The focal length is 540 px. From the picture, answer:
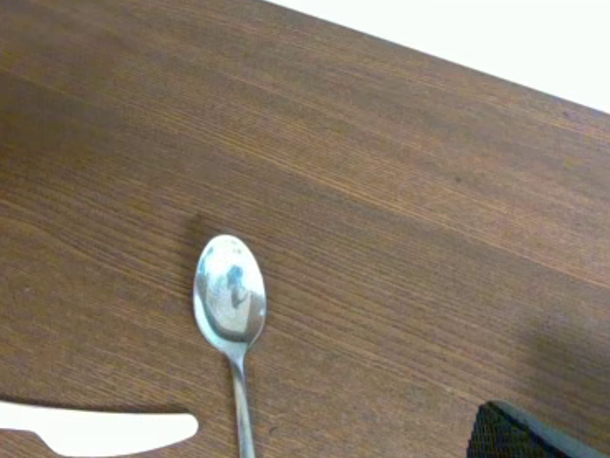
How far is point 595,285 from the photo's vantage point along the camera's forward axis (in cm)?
36.2

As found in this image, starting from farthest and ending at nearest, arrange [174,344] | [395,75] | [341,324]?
[395,75] > [341,324] > [174,344]

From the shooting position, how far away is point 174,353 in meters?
0.29

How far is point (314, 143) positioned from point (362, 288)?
0.355 feet

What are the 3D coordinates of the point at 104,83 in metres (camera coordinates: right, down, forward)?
(-0.142, -0.104, 0.367)

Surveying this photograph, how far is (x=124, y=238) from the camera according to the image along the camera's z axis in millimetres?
315

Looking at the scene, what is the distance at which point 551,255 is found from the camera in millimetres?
366

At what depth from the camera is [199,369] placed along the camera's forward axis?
28.8 centimetres

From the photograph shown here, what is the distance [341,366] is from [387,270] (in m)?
0.07

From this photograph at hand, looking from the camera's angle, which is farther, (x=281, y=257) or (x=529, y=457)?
(x=281, y=257)

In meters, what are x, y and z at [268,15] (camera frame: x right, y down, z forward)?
(-0.030, -0.167, 0.424)

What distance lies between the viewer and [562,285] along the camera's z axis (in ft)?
1.17

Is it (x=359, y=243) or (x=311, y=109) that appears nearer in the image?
(x=359, y=243)

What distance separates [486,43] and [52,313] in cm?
35.4

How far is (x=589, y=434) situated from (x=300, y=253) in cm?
18.6

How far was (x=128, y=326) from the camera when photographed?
11.44 inches

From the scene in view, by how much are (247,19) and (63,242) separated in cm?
22.8

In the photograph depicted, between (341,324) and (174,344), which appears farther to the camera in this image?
(341,324)

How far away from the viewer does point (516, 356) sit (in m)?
0.33

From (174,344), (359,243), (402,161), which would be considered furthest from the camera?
(402,161)

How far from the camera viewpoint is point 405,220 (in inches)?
14.11

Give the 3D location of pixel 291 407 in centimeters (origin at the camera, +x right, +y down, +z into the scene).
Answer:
(-0.8, 9.6, 28.9)

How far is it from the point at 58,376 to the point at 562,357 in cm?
28.7
